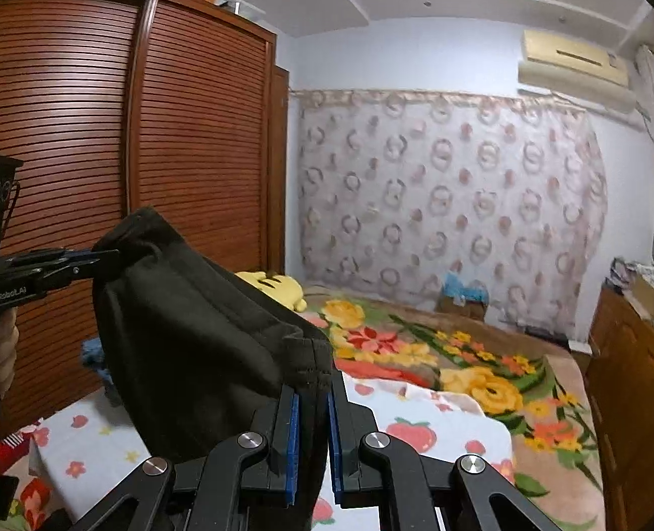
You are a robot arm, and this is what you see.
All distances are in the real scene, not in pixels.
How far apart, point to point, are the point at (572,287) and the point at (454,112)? 4.5 ft
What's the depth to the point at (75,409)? 1.3 ft
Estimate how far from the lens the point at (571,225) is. 5.2 ft
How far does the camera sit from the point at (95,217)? 2.5 ft
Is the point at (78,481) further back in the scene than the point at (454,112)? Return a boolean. false
